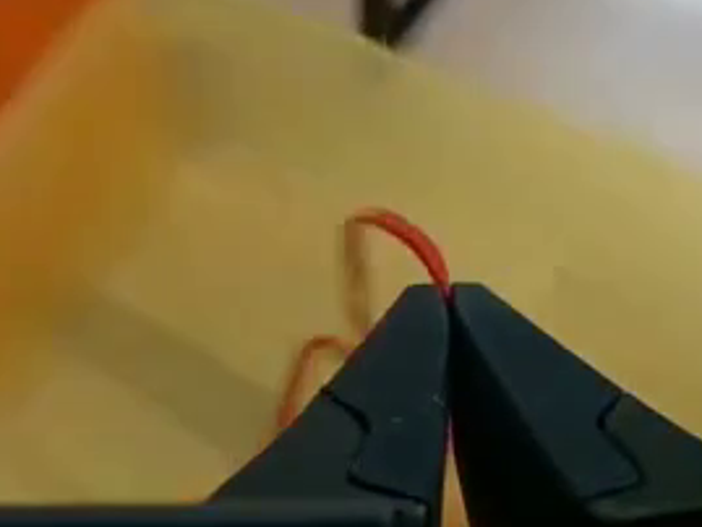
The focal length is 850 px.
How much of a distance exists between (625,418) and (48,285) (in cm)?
18.8

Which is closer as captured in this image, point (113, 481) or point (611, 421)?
point (611, 421)

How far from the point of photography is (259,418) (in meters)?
0.227

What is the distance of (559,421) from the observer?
71 mm

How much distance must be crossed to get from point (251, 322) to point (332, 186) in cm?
4.6

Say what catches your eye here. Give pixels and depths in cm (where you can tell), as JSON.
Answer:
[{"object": "yellow tray", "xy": [648, 324], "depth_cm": 22.8}, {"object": "red rubber band", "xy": [392, 241]}]

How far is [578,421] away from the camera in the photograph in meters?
0.070

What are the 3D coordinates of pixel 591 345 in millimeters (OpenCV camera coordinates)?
(64, 22, 227)

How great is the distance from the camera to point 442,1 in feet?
0.890

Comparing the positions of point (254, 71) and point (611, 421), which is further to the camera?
point (254, 71)

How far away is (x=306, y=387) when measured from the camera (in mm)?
229

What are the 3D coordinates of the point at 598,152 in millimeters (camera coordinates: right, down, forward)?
(73, -33, 248)

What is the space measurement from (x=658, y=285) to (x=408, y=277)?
2.70 inches

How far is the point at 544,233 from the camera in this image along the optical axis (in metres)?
0.240

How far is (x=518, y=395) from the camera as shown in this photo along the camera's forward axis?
76 millimetres

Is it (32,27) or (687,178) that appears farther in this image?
(32,27)

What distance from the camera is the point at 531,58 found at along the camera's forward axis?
0.261 metres

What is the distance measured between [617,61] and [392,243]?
9.3 cm
